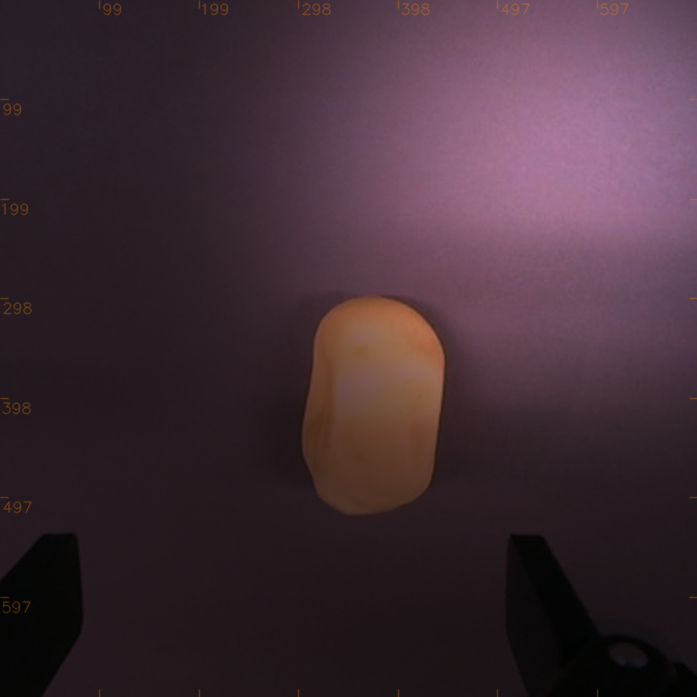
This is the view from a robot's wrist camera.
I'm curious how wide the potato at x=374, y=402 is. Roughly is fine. Roughly 6 centimetres.
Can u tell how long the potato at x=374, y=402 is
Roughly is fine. around 9 centimetres
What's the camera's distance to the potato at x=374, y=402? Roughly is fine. 29 centimetres or so.
